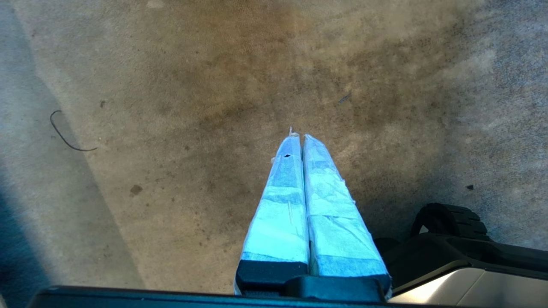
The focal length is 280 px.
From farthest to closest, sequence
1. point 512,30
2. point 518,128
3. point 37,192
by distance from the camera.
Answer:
point 37,192
point 518,128
point 512,30

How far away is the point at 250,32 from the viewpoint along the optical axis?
48.3 cm

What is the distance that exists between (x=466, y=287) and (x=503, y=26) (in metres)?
0.448

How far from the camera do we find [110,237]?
581 millimetres

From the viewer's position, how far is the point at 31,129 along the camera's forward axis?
529mm

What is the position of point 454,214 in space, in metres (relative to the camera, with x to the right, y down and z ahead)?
(0.304, 0.097, 0.464)

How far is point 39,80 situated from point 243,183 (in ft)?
1.379

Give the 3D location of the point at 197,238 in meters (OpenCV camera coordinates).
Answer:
(-0.160, 0.169, 0.579)

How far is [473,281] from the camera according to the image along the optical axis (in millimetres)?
322

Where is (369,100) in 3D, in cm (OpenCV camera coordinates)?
(17.7, -10.6, 51.1)

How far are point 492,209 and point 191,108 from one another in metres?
0.635

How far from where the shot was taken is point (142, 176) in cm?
54.7

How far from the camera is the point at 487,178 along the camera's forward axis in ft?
1.792

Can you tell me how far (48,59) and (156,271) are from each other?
46.3 centimetres

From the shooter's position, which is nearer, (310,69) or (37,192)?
(310,69)

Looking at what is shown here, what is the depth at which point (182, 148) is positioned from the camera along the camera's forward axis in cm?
53.3

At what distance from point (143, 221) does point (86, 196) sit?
0.124 meters

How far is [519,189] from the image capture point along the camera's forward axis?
0.551 m

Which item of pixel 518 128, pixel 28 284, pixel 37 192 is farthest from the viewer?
pixel 28 284

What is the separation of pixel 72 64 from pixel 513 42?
2.583ft

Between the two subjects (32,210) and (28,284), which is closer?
(32,210)

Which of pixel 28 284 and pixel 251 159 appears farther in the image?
pixel 28 284

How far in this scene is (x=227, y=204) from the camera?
560mm
